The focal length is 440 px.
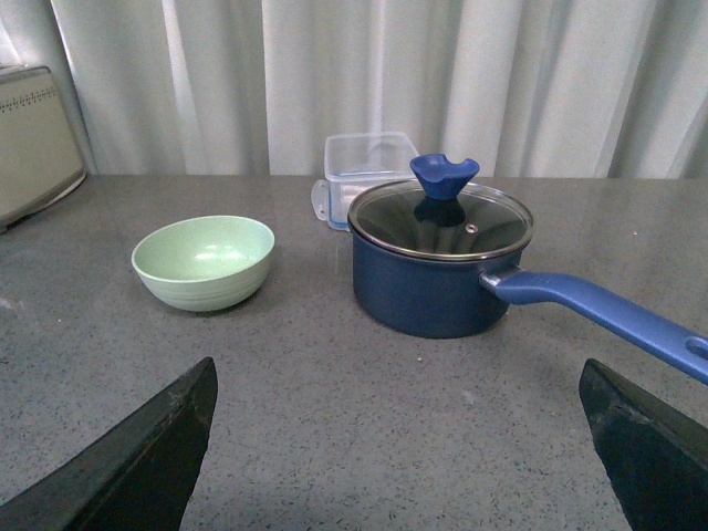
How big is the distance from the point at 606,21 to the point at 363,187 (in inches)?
17.78

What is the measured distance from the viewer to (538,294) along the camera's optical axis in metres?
0.314

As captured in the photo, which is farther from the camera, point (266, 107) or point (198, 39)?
point (266, 107)

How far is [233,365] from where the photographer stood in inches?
14.46

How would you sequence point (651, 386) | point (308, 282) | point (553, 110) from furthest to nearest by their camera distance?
point (553, 110), point (308, 282), point (651, 386)

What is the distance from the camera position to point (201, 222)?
1.598ft

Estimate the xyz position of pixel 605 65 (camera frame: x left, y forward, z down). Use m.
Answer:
(-0.387, 0.671, -0.316)

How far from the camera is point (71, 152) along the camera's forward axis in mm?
718

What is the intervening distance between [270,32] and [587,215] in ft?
1.756

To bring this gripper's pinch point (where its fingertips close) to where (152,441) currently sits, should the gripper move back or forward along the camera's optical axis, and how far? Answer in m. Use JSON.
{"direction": "back", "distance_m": 0.028}

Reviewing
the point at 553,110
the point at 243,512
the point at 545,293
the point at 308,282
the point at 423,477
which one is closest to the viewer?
the point at 243,512

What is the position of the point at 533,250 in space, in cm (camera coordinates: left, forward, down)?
(-22.0, 54.1, -2.5)

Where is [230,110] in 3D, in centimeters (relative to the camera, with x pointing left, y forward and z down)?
(20.4, 72.2, -26.5)

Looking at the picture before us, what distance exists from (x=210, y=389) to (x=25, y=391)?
1.121ft

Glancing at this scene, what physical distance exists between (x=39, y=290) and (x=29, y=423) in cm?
19.9

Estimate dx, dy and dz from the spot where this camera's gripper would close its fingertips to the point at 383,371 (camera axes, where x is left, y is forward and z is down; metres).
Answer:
(-0.016, 0.262, 0.060)

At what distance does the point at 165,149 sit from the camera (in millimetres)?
768

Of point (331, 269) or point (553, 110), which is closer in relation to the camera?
point (331, 269)

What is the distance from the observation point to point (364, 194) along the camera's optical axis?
44.7 centimetres

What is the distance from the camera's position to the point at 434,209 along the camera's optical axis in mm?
406

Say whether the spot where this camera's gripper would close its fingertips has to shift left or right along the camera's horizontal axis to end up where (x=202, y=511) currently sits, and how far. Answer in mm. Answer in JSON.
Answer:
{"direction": "left", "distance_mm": 99}

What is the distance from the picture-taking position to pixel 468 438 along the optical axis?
12.05 inches

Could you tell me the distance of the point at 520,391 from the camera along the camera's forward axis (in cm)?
34.5

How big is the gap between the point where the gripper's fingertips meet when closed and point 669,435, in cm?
5.3

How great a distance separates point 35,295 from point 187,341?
197 millimetres

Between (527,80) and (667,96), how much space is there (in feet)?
0.768

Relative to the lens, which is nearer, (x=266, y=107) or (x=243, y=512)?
(x=243, y=512)
